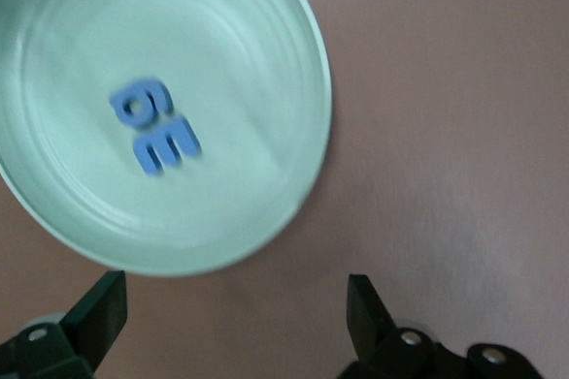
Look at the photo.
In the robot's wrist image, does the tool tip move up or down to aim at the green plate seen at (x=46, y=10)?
up

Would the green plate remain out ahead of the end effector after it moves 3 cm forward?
yes

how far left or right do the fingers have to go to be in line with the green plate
11.2 cm left

